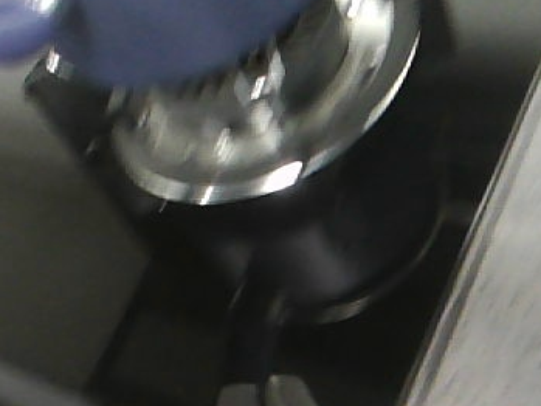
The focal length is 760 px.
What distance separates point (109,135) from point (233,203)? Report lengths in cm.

around 10.5 centimetres

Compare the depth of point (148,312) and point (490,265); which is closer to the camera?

point (490,265)

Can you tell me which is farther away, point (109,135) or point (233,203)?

point (109,135)

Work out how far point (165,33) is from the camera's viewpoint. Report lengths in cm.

around 31.1 centimetres

